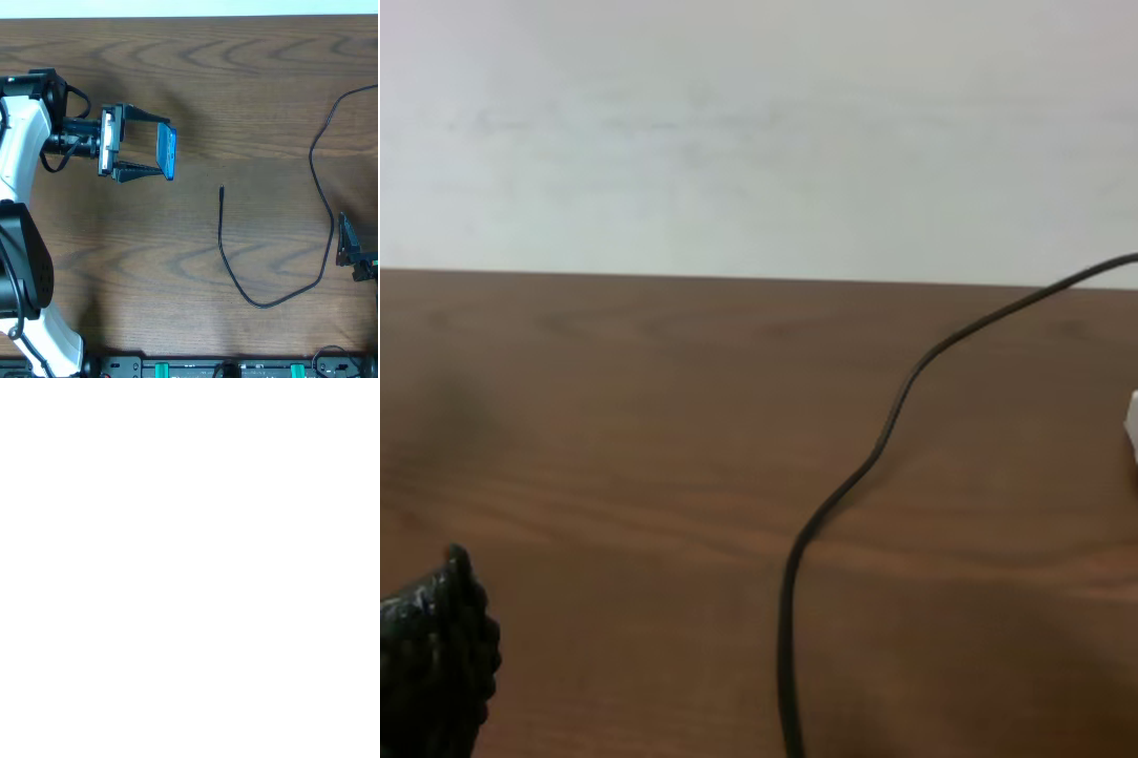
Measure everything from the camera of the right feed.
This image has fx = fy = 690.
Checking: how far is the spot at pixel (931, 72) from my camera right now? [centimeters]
Depth: 51.6 cm.
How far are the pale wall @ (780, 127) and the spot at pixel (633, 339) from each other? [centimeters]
Best guess: 21.3 cm.
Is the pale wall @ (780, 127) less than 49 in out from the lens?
yes
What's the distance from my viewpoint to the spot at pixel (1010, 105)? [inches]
About 20.2 in.
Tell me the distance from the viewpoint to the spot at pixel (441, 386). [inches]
Maybe 20.4 in.
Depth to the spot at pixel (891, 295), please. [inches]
Approximately 22.9 in.
